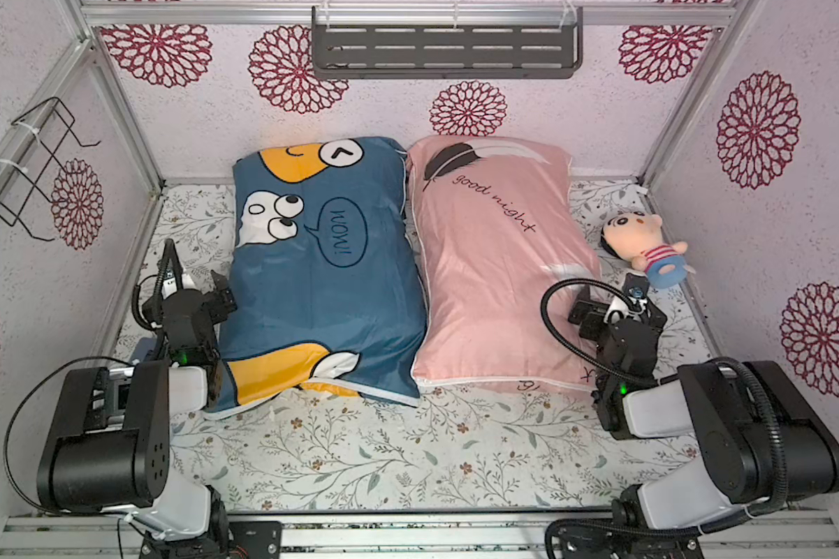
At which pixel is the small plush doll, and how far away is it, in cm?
(633, 234), 103.8 cm
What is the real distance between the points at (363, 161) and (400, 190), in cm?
10.5
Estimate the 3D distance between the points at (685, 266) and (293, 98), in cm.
86.0
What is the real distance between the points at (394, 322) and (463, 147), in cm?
43.0
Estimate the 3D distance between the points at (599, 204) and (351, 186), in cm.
57.2
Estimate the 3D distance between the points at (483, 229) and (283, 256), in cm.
38.7
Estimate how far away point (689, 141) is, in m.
1.152
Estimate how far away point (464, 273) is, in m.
0.899
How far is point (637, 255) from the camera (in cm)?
102.8
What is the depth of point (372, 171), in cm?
113.0
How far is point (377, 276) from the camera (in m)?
0.975
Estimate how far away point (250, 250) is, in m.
1.029
